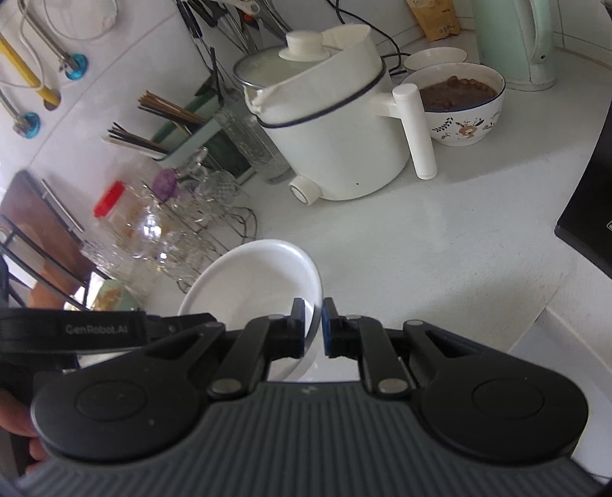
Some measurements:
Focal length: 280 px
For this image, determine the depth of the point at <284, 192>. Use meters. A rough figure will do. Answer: It's roughly 0.44 m from the lens.
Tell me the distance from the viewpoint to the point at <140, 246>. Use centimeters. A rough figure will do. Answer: I'd say 29 cm.
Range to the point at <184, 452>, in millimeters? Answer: 34 mm, roughly.
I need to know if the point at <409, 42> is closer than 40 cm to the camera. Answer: No
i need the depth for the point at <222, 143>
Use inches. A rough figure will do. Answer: It's about 18 in away.
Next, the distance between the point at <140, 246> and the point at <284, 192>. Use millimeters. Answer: approx 234 mm
